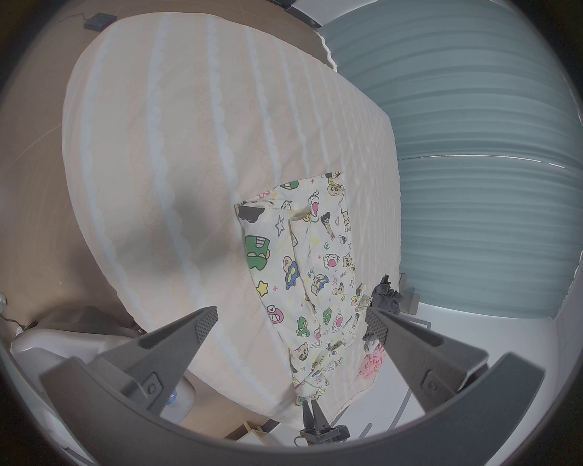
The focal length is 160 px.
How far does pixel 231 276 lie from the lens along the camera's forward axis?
18.9 centimetres

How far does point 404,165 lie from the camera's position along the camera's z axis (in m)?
1.163

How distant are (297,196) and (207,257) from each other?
169 mm

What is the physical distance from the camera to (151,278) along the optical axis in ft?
0.414

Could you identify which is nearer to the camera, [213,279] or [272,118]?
[213,279]

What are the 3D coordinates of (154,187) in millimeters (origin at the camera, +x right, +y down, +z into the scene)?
(-135, -45, 122)

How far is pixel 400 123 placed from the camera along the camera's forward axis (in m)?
1.023

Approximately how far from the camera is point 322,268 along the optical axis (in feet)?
1.105

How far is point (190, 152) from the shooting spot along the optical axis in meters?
0.142

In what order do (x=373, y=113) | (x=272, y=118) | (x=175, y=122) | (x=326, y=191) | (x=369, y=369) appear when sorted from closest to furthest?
(x=175, y=122)
(x=272, y=118)
(x=326, y=191)
(x=373, y=113)
(x=369, y=369)

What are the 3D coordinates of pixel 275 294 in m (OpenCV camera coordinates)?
(-0.023, 0.095, 0.231)

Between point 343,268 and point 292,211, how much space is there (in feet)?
0.817

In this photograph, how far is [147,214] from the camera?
12.0cm

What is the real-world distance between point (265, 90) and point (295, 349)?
0.463 m

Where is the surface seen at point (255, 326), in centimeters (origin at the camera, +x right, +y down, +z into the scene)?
(-5.5, 14.4, 21.8)

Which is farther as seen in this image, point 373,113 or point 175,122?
point 373,113

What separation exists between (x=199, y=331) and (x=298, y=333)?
0.244m

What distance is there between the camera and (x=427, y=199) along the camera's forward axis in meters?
1.139

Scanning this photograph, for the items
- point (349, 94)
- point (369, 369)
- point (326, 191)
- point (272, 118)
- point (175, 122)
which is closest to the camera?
point (175, 122)

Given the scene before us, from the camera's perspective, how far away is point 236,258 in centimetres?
19.3

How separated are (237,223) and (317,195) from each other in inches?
6.67

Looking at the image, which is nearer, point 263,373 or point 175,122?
point 175,122

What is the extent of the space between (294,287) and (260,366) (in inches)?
6.46
